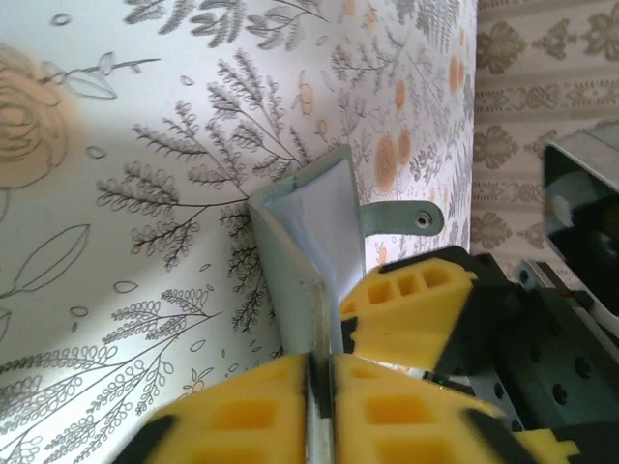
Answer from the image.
Q1. Give the depth of the point at (560, 285) relative to the camera.
A1. 150 mm.

Q2. Give the depth of the card holder at (309, 217) relative to the camera.
A2. 167 mm.

Q3. Give the depth of the point at (285, 419) relative to the camera.
A3. 62 mm.

Q4. Give the depth of the point at (35, 70) relative to the camera.
A4. 82 mm.

